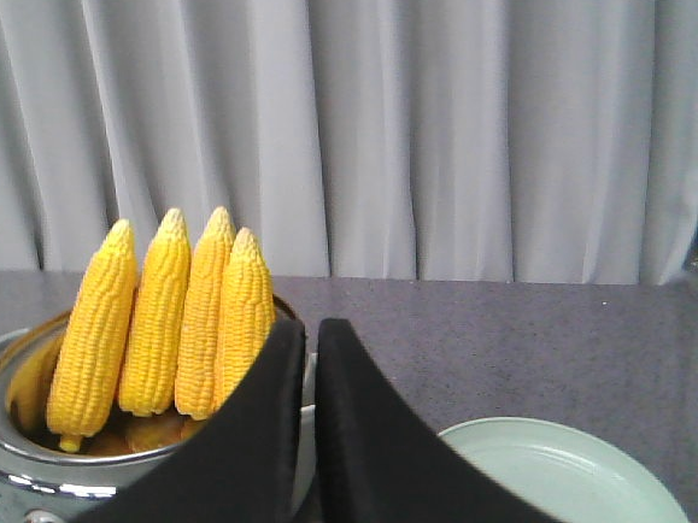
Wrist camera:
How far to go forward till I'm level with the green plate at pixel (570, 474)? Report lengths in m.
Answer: 0.261 meters
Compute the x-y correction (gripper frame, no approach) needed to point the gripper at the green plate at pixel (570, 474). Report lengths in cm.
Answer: right 20.7 centimeters, down 28.7 centimeters
